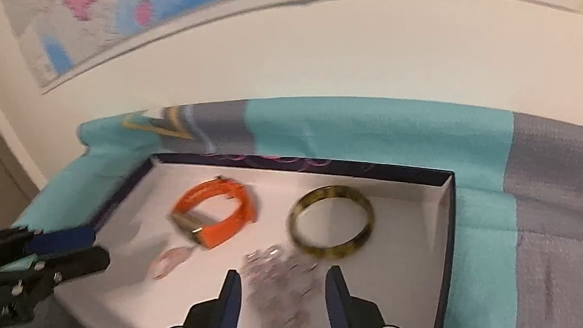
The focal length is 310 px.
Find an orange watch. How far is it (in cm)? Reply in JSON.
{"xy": [209, 236], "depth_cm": 22.1}
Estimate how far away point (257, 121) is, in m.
0.30
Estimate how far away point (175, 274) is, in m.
0.22
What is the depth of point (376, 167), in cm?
20.6
